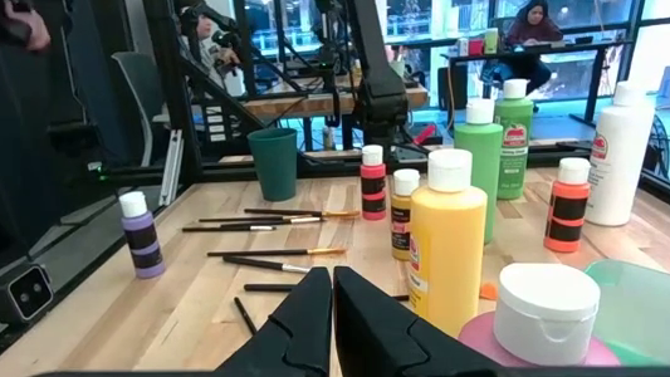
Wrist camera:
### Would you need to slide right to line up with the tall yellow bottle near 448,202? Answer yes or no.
Yes.

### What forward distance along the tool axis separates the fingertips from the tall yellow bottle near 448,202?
151 millimetres.

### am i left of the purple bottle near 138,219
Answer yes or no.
No.

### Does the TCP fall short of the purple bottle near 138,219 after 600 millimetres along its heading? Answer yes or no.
No.

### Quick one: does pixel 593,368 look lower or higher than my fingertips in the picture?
Lower.

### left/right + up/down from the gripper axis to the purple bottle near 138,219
192 millimetres to the left, 104 millimetres down.

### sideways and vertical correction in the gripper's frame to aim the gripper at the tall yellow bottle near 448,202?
83 millimetres to the right, 25 millimetres down.

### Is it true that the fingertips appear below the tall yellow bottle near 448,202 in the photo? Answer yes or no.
Yes.

